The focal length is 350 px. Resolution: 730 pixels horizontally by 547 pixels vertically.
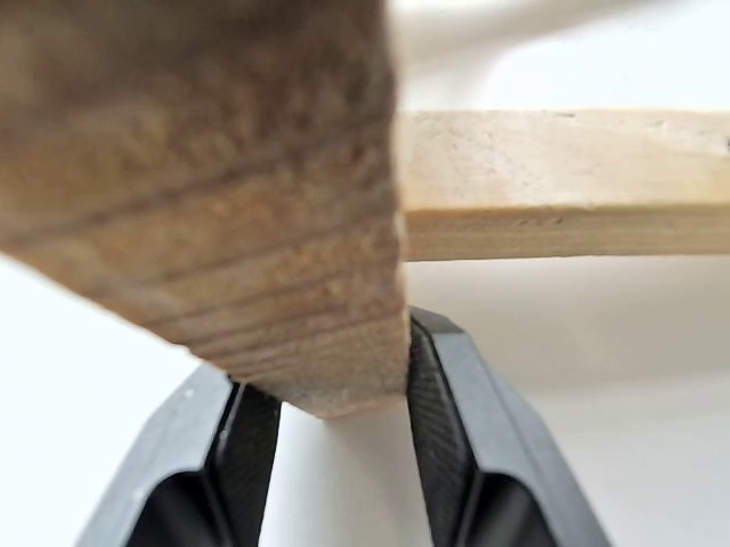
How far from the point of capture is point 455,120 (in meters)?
0.087

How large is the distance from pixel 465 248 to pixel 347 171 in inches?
2.01

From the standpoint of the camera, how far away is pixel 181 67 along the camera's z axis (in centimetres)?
3.1

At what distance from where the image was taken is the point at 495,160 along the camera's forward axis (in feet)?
0.265

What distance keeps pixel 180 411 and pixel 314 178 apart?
0.159ft

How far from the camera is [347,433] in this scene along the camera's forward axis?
96mm

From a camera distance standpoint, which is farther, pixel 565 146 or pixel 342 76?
pixel 565 146

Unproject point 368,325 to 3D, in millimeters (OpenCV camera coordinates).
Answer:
(3, 5, 60)

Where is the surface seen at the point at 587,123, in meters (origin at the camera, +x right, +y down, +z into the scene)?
(0.059, -0.043, 0.087)

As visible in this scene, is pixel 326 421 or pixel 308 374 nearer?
pixel 308 374

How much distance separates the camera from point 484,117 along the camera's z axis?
0.285 feet

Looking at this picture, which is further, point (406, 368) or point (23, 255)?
point (406, 368)

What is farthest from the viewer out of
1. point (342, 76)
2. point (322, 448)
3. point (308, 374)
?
point (322, 448)

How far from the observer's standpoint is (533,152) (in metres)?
0.082

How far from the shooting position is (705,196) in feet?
0.254

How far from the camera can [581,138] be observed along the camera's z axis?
0.084 m

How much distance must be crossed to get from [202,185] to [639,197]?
0.303 ft

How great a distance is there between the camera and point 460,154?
0.267 feet

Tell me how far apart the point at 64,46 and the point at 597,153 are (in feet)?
0.326

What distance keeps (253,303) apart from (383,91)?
3.4 centimetres

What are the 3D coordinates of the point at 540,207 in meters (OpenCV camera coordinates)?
(0.040, -0.019, 0.075)

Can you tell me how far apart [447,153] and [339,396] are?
6.4 cm

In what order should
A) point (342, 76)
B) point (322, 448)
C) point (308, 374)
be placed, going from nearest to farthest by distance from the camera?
point (342, 76) < point (308, 374) < point (322, 448)
